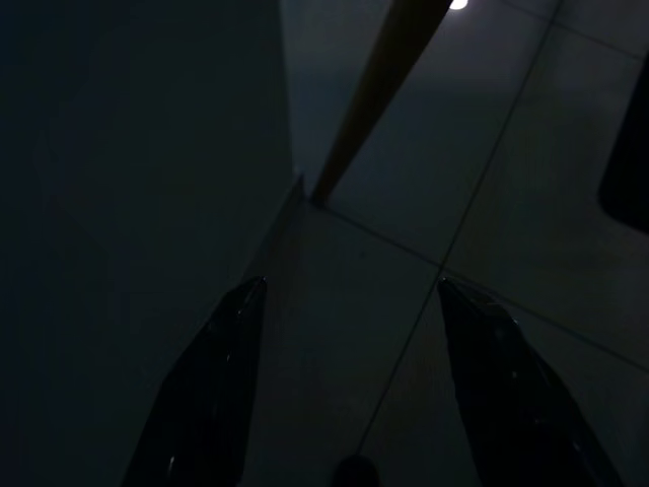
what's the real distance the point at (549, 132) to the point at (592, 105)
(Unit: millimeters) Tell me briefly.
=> Best guess: 114 mm.
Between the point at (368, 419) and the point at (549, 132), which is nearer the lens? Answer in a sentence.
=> It looks like the point at (368, 419) is nearer.
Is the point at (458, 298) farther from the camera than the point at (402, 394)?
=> no
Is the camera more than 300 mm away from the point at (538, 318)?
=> yes
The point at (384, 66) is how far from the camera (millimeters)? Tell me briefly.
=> 412 mm, roughly.
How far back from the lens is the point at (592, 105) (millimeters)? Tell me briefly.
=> 799 mm from the camera.
